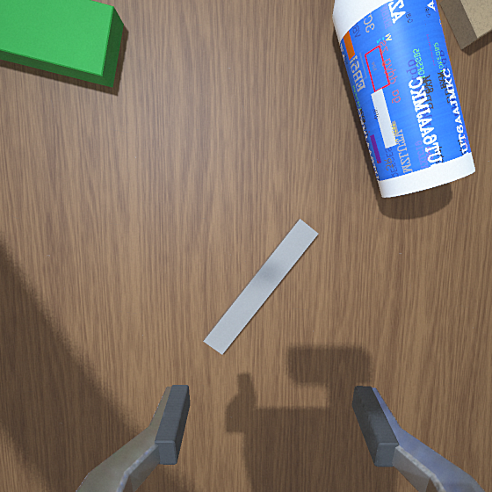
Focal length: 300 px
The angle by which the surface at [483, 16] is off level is 0°.
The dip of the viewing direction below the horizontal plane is 83°.
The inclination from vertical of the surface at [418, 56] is 83°.
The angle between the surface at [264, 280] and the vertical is 90°.
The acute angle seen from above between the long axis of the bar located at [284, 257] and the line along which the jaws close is 52°.
